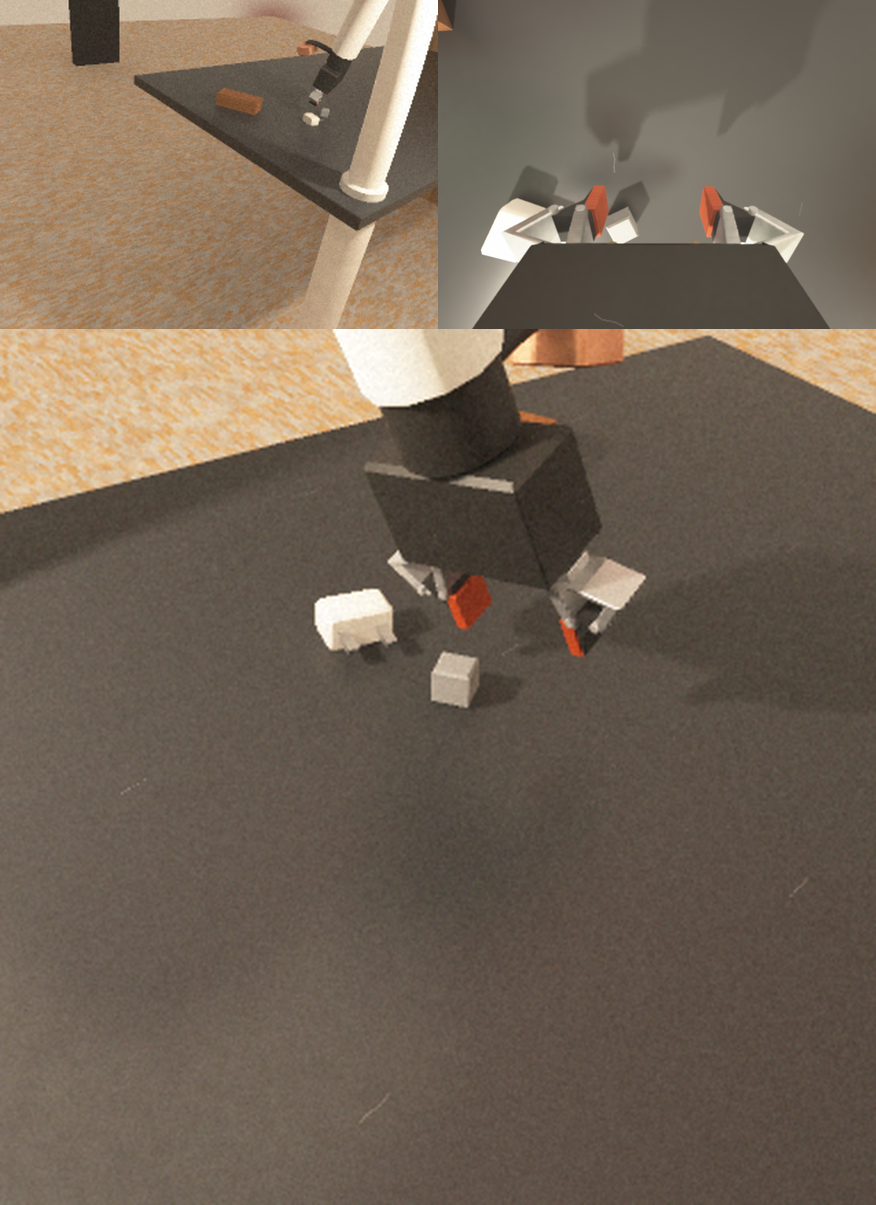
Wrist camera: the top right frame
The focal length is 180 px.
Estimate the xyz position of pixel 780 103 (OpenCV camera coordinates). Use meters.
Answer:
(0.123, -0.061, 0.177)

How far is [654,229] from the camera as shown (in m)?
0.17

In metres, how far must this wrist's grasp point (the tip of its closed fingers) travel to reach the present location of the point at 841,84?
0.24

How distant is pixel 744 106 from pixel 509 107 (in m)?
0.20

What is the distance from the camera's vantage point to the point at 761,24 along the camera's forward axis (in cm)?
15.7

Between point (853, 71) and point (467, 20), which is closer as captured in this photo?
point (467, 20)

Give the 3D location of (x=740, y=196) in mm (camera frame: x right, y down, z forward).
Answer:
(89, 34, 189)

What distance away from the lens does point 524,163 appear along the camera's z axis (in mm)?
137

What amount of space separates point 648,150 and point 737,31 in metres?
0.13

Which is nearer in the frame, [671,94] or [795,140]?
[671,94]

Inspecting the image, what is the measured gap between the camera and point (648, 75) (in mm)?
145

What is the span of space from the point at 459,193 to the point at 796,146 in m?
0.31

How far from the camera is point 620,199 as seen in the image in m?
0.16

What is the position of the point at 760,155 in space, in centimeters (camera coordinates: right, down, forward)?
(10.8, -0.9, 18.5)

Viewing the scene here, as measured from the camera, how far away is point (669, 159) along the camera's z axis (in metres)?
0.16

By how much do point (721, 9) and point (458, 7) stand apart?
0.18m

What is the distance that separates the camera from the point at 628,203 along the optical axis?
0.534 ft

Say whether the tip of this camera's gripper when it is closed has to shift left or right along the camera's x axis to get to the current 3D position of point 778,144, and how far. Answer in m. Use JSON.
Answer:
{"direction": "right", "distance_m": 0.131}

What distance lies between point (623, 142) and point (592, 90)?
0.05m

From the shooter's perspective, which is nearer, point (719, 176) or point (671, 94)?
point (671, 94)

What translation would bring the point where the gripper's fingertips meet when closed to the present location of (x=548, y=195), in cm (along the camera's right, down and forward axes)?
(-8.8, 0.0, 1.9)

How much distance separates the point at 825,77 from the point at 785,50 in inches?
2.23

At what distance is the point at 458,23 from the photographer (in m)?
0.11

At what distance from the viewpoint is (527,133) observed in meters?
0.13
